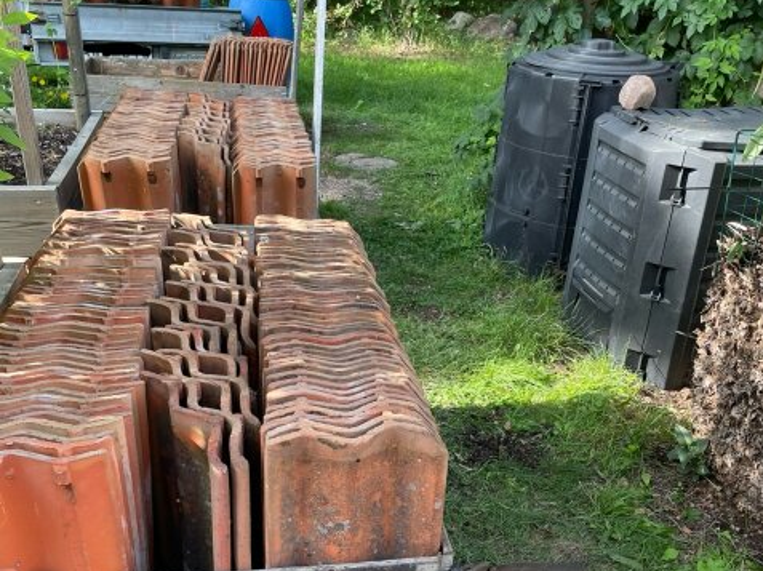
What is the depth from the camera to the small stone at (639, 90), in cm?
554.7
